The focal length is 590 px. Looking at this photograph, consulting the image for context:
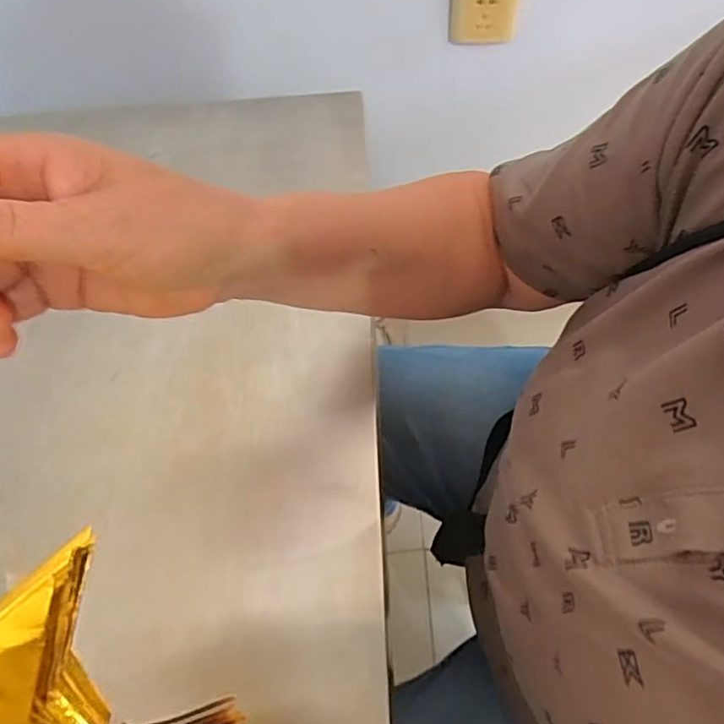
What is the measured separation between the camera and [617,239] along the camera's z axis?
0.906 ft

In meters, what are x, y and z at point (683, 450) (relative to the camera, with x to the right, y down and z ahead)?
(0.120, 0.032, 0.211)

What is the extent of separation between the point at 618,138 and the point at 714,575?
19.1 cm

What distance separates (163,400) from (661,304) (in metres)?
0.312

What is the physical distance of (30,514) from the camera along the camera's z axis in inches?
16.11

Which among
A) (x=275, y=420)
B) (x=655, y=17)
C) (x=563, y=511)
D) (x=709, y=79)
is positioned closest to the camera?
(x=709, y=79)

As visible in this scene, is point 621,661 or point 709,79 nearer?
point 709,79

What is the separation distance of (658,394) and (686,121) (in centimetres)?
11.1

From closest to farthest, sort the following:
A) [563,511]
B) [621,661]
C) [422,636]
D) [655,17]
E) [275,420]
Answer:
[621,661], [563,511], [275,420], [655,17], [422,636]

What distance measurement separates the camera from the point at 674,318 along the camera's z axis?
0.227m

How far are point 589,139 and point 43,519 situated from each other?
0.394 metres

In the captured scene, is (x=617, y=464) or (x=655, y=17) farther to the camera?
(x=655, y=17)

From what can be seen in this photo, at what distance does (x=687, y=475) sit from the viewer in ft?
0.678

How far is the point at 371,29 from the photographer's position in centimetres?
80.1

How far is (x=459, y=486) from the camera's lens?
0.543 meters

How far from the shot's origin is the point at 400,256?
334mm

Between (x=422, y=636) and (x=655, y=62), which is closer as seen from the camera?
(x=655, y=62)

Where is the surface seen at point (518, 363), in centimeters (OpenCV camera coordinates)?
(15.5, 0.0, 56.4)

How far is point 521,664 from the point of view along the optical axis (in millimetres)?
341

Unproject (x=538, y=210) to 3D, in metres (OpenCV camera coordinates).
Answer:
(0.098, -0.084, 0.310)

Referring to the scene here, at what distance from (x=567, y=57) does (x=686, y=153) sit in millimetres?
748

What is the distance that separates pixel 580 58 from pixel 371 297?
74.0 cm

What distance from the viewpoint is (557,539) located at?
268mm
